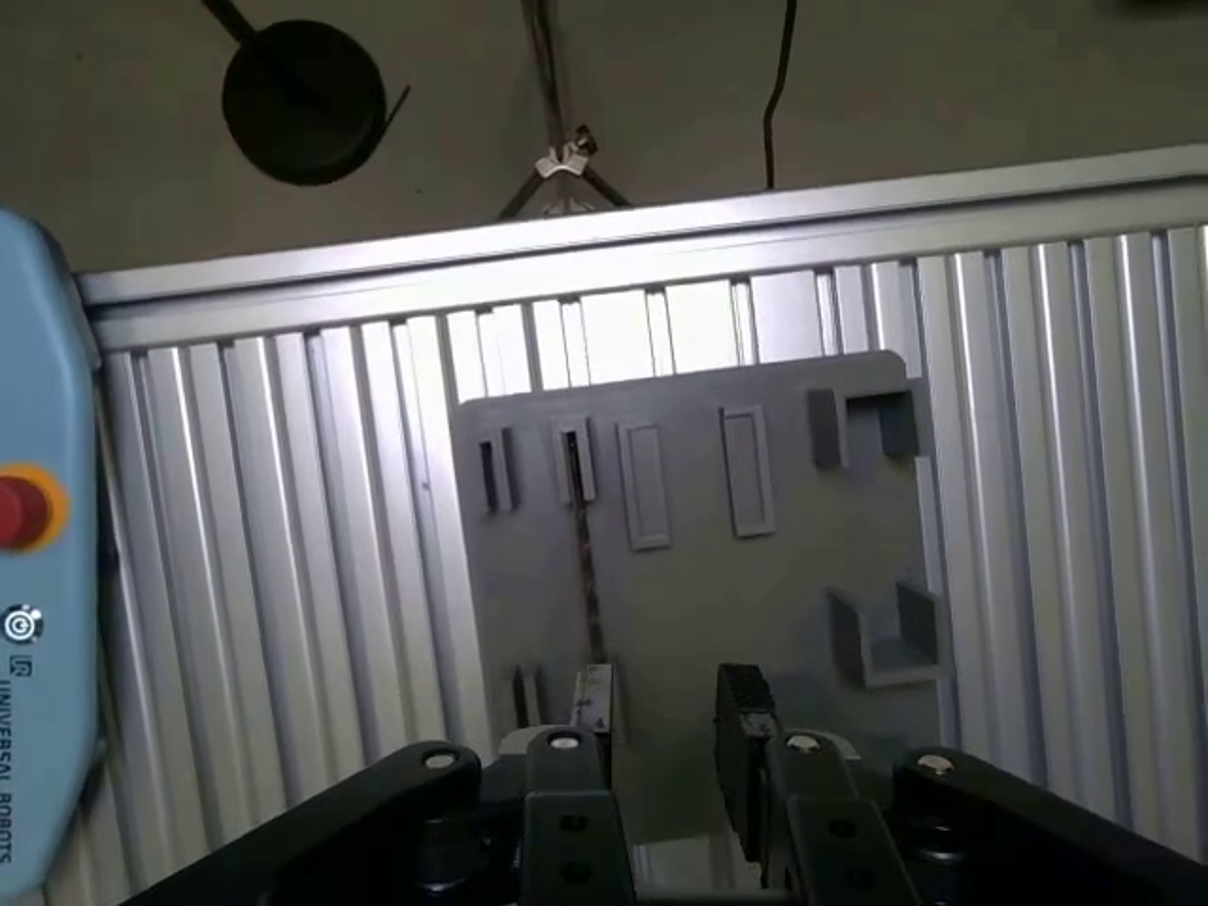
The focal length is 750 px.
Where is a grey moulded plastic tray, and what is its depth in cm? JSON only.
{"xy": [748, 495], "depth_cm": 33.2}
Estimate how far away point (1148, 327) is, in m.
0.35
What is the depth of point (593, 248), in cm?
34.1
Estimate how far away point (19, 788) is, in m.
0.31
